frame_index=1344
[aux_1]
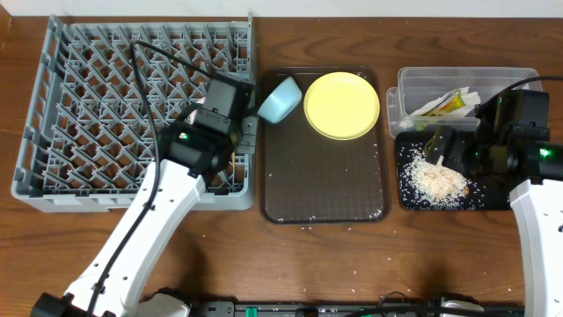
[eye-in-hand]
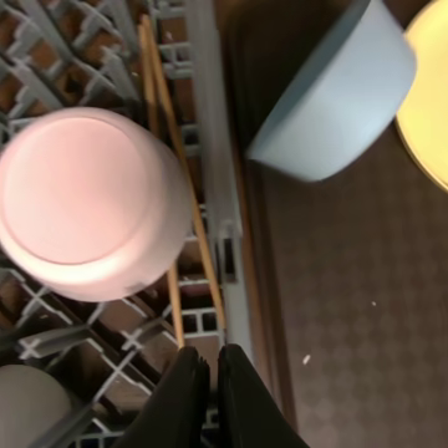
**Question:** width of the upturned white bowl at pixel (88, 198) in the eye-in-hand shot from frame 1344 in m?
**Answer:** 0.108 m

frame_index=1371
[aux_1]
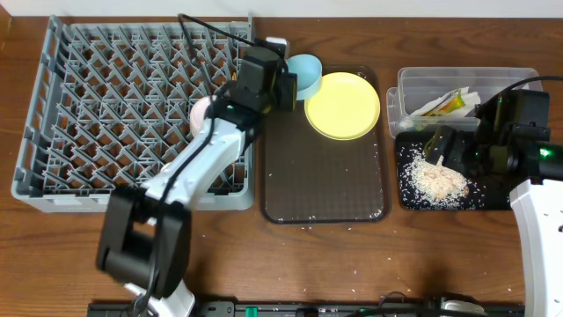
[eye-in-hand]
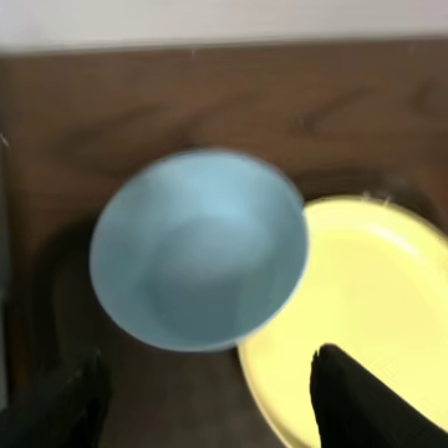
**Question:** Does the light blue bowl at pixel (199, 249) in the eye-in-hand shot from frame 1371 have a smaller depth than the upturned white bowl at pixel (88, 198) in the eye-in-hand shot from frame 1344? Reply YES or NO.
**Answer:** NO

